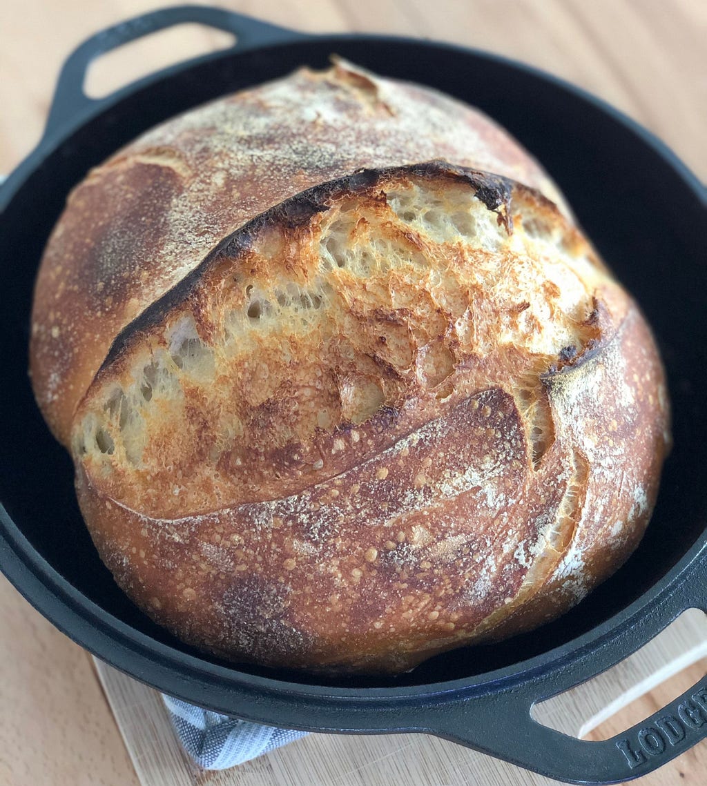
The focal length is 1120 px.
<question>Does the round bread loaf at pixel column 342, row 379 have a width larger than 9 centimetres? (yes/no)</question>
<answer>Yes.</answer>
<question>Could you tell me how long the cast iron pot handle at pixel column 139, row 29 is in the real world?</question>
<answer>I'd put the cast iron pot handle at pixel column 139, row 29 at 10.9 centimetres.</answer>
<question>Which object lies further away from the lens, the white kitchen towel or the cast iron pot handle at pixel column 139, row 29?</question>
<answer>The cast iron pot handle, I'd say.</answer>
